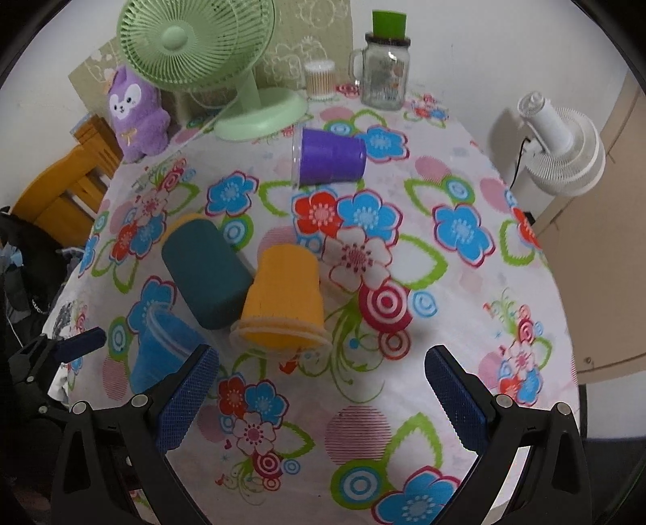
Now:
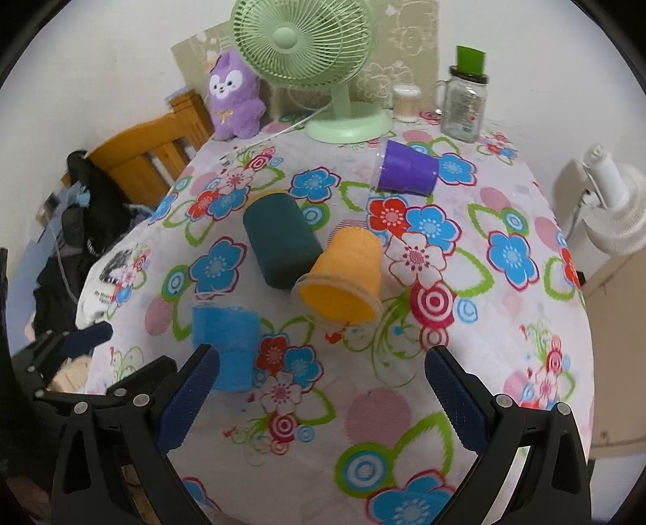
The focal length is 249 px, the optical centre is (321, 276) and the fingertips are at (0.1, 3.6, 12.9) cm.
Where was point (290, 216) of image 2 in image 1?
[208, 244]
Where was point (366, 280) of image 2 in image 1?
[304, 311]
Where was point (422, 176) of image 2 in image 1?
[348, 161]
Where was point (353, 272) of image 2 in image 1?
[288, 302]
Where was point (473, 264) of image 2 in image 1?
[421, 249]
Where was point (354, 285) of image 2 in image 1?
[291, 325]
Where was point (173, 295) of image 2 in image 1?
[120, 353]
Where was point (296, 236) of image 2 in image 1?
[220, 265]
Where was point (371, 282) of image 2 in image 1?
[311, 311]
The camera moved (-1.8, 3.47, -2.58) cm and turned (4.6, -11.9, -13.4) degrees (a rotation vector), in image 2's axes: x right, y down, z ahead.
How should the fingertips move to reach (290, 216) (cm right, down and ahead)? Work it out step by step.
In image 1: (208, 244)
Lens distortion: small
With the camera's turn undone = (208, 244) rotated by (-4.6, 11.9, 13.4) degrees = (273, 248)
Disparity in y = 248 - 216 = 32 px
Pixels from centre = 248 - 276 = -28 px
Depth = (focal length · move down - pixels from centre · move ahead) / disparity = (249 · 3.47 - (-28) · (-2.58)) / 32 = (864.03 - 72.24) / 32 = 791.79 / 32 = 24.7 cm
Right of the camera ≈ -3.2 cm
Down from the camera ≈ -6.1 cm
From the fingertips = (right, down, depth) - fingertips = (-3.2, -6.1, 24.7) - (0.1, 3.6, 12.9) = (-3.3, -9.7, 11.8) cm
Between the fingers? no
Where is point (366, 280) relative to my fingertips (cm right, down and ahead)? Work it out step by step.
In image 1: (304, 311)
Lens distortion: small
With the camera's turn undone = (304, 311) rotated by (-4.6, 11.9, 13.4) degrees = (345, 333)
Disparity in y = 333 - 280 = 53 px
Pixels from centre = 333 - 276 = 57 px
Depth = (focal length · move down - pixels from centre · move ahead) / disparity = (249 · 3.47 - 57 · (-2.58)) / 53 = (864.03 - (-147.06)) / 53 = 1011.09 / 53 = 19.1 cm
Right of the camera = (x - centre x) · depth / focal length = (366 - 321) · 19.1 / 249 = 3.5 cm
Down from the camera = (y - centre y) · depth / focal length = (280 - 276) · 19.1 / 249 = 0.3 cm
From the fingertips = (right, down, depth) - fingertips = (3.5, 0.3, 19.1) - (0.1, 3.6, 12.9) = (3.4, -3.3, 6.2) cm
Between the fingers? no
